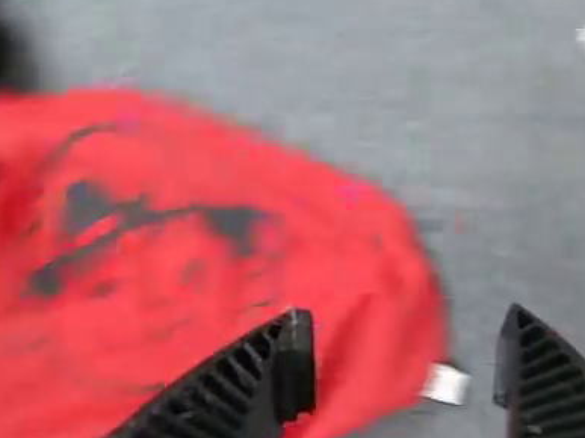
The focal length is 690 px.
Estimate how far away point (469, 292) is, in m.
0.355
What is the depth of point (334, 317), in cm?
32.4
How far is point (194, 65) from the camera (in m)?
0.393
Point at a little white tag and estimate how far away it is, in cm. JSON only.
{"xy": [446, 381], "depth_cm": 33.4}
